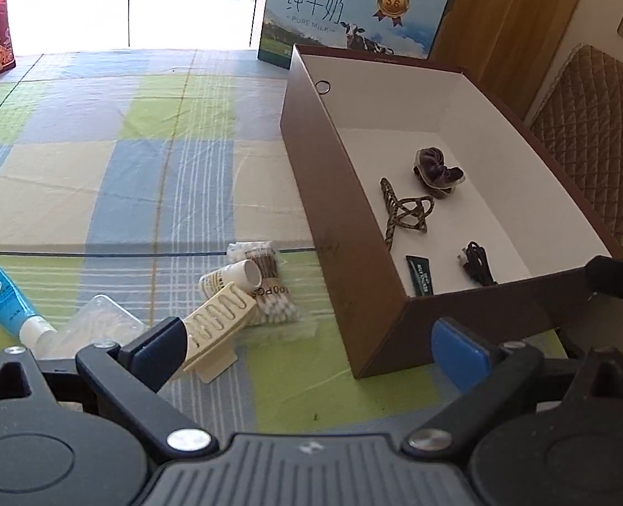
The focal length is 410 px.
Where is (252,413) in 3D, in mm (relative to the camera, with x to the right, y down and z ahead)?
(-44, 119, 288)

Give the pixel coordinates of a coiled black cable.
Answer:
[479,261]

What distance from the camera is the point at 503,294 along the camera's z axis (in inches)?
10.22

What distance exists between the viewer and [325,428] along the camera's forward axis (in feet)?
0.952

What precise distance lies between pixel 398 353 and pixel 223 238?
7.80 inches

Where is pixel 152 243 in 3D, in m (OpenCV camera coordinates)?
(-0.150, -0.007, 0.370)

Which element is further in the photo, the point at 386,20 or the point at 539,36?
the point at 539,36

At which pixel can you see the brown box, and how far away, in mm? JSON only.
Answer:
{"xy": [352, 225], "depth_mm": 303}

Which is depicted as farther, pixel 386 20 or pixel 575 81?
pixel 575 81

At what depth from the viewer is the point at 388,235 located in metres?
0.418

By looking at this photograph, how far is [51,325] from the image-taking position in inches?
10.71

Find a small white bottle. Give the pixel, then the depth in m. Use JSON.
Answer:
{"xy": [233, 277], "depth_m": 0.318}

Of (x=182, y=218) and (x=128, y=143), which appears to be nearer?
(x=182, y=218)

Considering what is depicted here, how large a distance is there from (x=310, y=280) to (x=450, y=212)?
0.207 metres

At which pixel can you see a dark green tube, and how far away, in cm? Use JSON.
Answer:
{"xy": [421, 274], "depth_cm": 39.2}

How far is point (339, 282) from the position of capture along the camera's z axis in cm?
34.1

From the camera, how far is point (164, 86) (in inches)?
21.57

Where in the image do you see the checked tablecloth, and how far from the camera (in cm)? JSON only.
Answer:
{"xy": [98, 158], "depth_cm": 42.7}

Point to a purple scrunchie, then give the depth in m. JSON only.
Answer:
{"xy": [437, 169], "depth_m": 0.463}

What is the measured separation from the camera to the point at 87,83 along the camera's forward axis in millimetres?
522

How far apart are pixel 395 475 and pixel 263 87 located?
0.613m

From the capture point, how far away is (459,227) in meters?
0.461

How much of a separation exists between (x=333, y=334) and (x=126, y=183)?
270 millimetres
